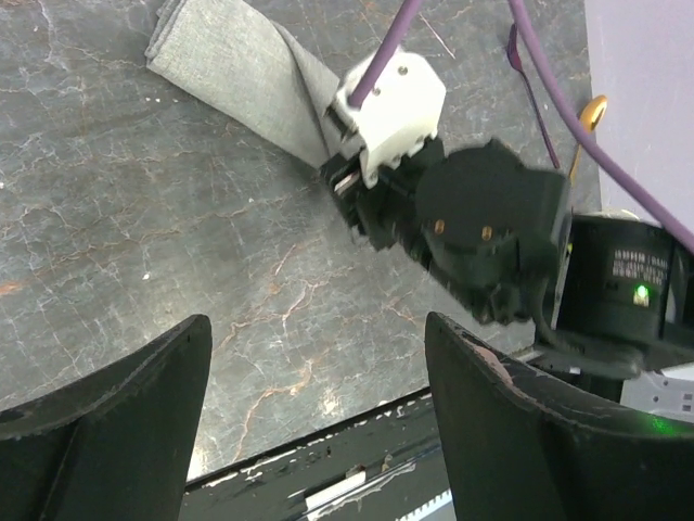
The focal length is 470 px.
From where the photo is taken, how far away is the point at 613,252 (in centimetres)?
25.6

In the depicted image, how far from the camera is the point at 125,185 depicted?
327 mm

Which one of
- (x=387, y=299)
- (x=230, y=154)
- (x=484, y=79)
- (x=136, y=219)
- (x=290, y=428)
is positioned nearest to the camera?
(x=136, y=219)

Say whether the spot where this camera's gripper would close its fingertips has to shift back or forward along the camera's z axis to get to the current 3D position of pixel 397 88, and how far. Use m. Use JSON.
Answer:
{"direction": "forward", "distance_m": 0.118}

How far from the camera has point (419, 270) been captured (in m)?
0.513

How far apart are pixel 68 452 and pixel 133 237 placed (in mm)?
294

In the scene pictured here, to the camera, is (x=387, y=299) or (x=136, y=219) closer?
(x=136, y=219)

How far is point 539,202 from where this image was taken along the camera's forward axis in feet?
0.696

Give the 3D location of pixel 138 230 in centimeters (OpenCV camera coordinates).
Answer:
(-15.2, -2.2, 33.2)

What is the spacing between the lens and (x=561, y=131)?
2.325ft

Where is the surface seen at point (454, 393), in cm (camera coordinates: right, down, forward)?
(2.6, 3.2, 11.5)

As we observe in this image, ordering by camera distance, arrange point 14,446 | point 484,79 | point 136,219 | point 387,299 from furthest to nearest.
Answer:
point 484,79, point 387,299, point 136,219, point 14,446

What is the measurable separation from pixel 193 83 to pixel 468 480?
328 mm

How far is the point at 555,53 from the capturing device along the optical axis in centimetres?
70.7

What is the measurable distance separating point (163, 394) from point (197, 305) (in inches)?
10.61

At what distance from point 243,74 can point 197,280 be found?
0.166 metres

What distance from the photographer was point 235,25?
0.356 m

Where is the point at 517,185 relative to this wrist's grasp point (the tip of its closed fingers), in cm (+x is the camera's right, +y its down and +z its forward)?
(8.8, -5.4, 7.0)

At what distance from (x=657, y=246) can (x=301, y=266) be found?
0.865 feet

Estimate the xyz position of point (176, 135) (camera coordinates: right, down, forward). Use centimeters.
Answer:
(-13.1, -9.6, 35.1)

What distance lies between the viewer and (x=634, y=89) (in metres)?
0.761

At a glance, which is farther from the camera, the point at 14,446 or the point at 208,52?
the point at 208,52

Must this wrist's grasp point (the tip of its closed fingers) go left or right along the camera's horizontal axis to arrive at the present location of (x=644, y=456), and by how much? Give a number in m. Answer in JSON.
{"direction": "right", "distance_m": 0.041}

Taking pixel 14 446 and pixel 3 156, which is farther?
pixel 3 156

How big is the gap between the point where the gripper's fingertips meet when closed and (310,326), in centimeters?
27.9

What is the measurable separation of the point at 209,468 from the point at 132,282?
0.516ft

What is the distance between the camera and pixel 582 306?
257 mm
